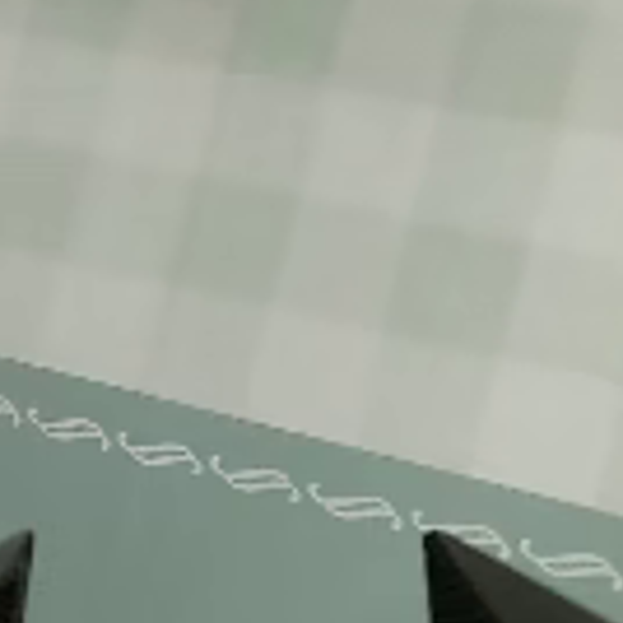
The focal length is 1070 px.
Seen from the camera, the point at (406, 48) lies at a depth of 372 mm.
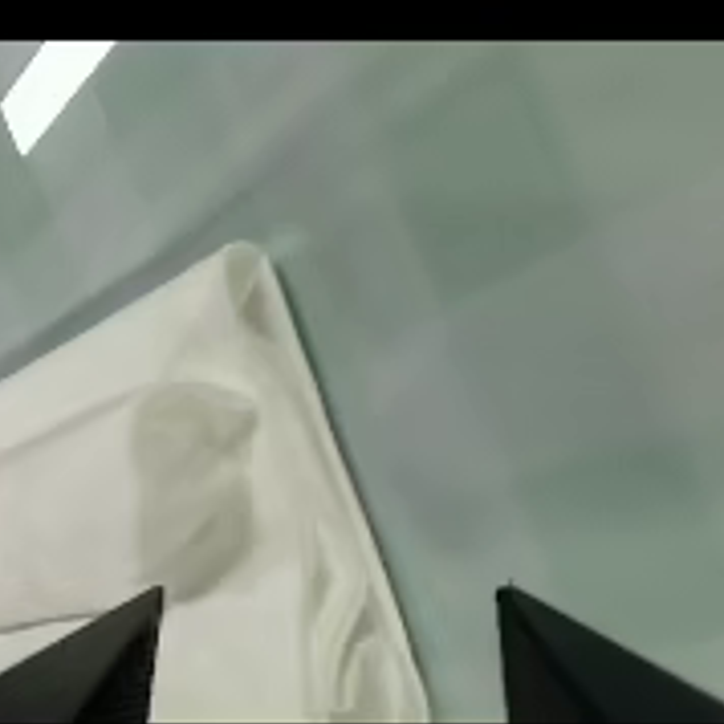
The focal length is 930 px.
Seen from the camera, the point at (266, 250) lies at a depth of 229 mm.
